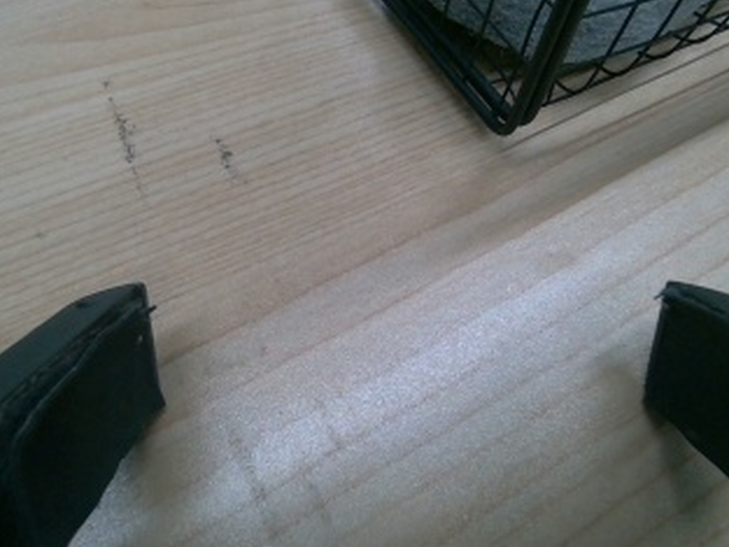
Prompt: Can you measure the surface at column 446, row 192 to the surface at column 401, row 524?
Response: approximately 7.2 centimetres

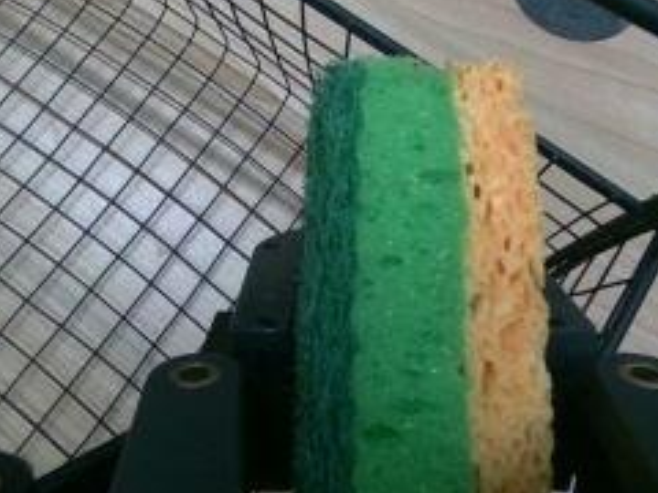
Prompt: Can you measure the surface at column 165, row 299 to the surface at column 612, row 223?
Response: approximately 12.6 centimetres

